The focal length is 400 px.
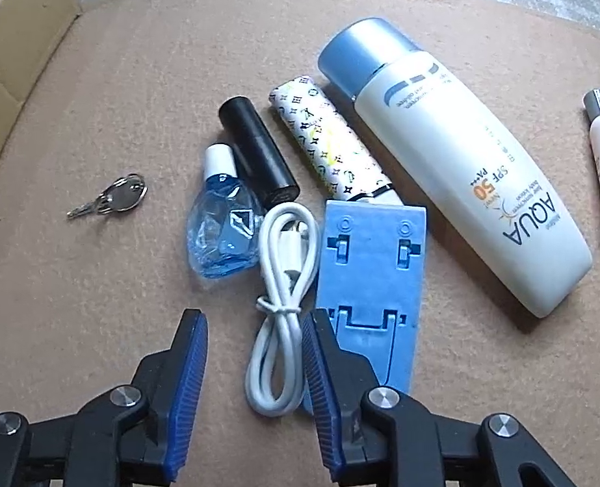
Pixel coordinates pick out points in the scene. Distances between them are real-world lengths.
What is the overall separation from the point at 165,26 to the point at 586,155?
0.252 meters

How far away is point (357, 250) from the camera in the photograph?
14.0 cm

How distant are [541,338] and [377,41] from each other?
0.468 ft

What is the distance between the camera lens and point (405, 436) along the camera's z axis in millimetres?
66

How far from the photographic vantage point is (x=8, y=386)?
0.473 ft

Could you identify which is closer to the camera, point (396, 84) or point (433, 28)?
point (396, 84)

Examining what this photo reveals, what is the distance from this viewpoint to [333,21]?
0.661 ft

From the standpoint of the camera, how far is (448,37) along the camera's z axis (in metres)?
0.193

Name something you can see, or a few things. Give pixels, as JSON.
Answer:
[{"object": "coiled white charging cable", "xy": [281, 305]}]

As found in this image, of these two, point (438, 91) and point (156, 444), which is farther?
point (438, 91)

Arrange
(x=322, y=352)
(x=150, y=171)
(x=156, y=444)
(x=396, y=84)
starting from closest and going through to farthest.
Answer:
(x=156, y=444) → (x=322, y=352) → (x=396, y=84) → (x=150, y=171)

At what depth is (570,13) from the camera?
20.2 centimetres

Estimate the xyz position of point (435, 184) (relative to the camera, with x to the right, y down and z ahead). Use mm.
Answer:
(52, -22, 145)

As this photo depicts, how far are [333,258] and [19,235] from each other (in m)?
0.158

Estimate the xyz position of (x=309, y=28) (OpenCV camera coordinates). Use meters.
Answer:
(0.008, -0.119, 0.201)

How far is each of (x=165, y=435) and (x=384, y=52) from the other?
16.0 cm

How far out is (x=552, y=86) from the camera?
17.8cm

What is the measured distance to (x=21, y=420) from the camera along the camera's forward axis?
0.062m
